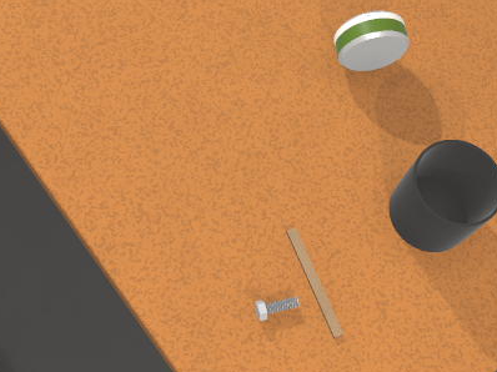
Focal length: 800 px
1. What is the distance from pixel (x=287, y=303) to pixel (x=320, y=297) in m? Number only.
0.040
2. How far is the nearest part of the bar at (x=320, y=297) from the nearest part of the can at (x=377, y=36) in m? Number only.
0.212
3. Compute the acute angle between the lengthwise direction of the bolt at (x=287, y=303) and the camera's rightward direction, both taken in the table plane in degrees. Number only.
16
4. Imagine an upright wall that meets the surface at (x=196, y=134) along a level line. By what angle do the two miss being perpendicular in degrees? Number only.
0
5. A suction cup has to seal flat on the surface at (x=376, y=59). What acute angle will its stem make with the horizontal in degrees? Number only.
0
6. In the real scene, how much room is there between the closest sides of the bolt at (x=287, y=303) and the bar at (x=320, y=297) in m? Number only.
0.022
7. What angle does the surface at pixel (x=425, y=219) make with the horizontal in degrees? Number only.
90
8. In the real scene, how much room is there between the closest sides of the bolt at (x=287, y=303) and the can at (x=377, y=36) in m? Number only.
0.290
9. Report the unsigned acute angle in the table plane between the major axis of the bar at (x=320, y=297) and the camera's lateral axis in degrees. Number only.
67
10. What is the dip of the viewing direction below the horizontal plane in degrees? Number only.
66
